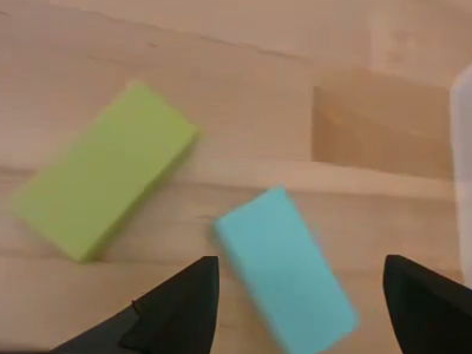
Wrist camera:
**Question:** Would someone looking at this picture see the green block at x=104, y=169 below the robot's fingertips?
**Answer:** no

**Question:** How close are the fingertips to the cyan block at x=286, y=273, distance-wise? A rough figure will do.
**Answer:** ~3 centimeters

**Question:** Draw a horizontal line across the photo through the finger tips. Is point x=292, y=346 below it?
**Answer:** yes

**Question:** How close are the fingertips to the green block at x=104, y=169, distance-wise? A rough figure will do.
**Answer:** ~7 centimeters

